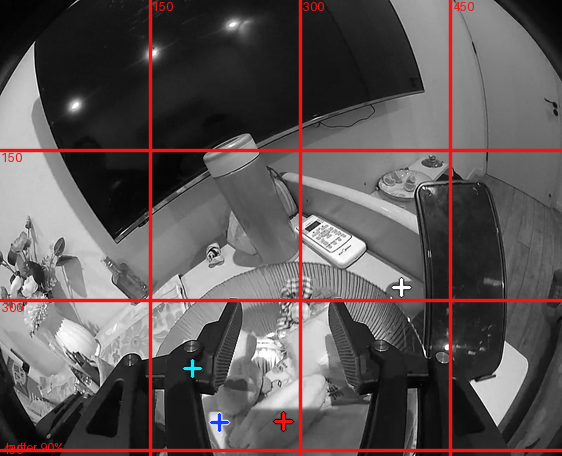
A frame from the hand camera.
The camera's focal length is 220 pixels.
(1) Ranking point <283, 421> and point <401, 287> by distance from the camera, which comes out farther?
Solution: point <401, 287>
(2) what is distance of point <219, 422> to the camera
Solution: 9.1 centimeters
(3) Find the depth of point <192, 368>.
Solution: 6.3 centimeters
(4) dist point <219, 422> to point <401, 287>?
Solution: 24.2 centimeters
